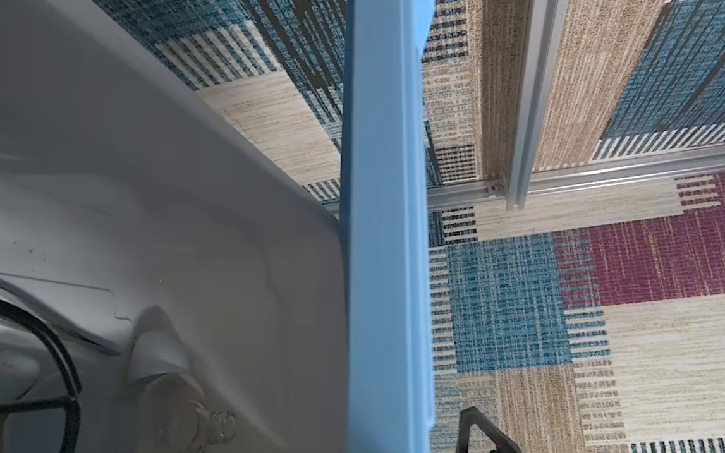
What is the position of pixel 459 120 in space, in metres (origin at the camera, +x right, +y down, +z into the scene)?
(0.140, -0.137, 0.601)

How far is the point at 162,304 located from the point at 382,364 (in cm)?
38.4

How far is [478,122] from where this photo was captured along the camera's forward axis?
0.605 metres

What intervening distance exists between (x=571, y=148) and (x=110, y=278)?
630mm

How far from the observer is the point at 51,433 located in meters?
0.272

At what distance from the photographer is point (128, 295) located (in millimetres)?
374

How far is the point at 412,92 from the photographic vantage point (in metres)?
0.078

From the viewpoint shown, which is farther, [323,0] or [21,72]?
[323,0]

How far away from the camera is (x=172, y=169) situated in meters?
0.251

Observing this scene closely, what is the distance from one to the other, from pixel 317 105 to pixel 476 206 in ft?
1.167

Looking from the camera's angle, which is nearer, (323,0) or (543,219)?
(323,0)

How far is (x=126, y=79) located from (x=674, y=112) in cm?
66.0

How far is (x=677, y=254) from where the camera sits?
0.646 meters

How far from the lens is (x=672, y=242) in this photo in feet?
2.146

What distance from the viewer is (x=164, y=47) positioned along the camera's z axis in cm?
46.9

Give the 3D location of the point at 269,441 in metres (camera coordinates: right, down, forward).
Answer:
(-0.075, 0.167, 0.349)

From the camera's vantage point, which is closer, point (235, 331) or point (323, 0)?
point (235, 331)
